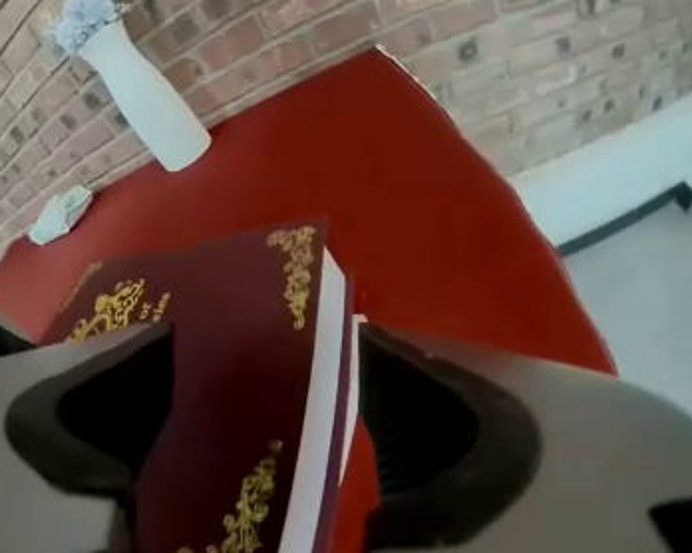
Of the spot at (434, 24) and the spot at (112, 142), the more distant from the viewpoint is the spot at (112, 142).
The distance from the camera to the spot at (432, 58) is 41.4 centimetres.
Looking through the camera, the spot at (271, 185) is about 29.3 centimetres away.
